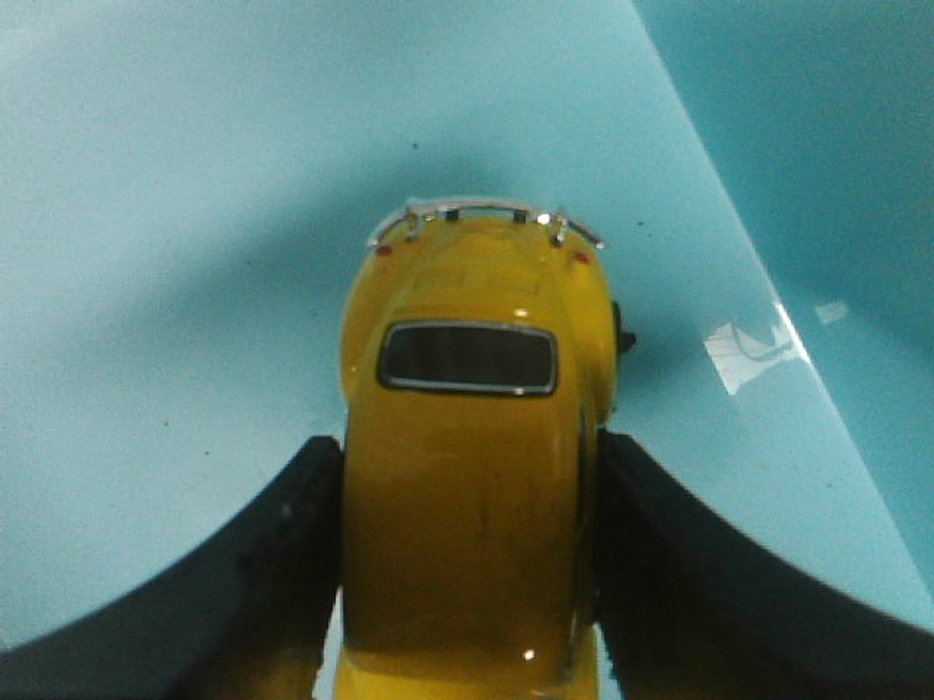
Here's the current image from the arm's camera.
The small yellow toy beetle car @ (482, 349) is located 0.032 m from the end effector's fingertips.
